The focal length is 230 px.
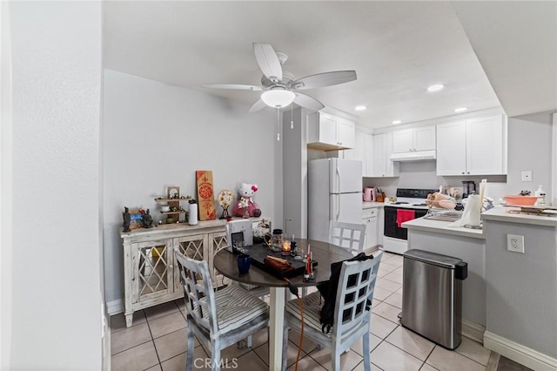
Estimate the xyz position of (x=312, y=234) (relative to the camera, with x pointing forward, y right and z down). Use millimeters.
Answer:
(3600, 518, 760)

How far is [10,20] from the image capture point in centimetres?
47

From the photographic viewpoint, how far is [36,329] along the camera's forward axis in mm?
507

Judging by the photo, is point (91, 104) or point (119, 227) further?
point (119, 227)

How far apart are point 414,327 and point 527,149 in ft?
7.13

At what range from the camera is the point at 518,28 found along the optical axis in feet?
3.54

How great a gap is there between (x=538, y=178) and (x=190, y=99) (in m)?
3.89

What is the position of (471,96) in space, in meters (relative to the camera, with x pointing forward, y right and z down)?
(2.99, 2.48, -1.15)

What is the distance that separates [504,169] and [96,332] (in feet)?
15.7

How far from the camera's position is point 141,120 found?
8.23 feet

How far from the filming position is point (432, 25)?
1633 mm

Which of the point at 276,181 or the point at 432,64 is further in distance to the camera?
the point at 276,181

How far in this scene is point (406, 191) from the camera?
184 inches

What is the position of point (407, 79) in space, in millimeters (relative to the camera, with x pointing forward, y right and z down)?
(2523, 1401, -1146)

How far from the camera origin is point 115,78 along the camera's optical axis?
7.67 feet

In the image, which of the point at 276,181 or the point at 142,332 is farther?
the point at 276,181

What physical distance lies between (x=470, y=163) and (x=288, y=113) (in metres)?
3.03

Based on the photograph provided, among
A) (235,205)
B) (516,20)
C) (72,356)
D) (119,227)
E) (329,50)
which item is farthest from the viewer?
(235,205)

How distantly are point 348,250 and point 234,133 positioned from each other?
2.12 m

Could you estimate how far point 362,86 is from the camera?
2.72 meters

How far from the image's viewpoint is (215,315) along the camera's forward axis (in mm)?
1311

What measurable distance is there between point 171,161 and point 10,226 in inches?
93.6

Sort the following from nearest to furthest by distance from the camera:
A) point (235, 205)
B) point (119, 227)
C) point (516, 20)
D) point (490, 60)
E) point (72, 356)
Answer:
point (72, 356)
point (516, 20)
point (490, 60)
point (119, 227)
point (235, 205)
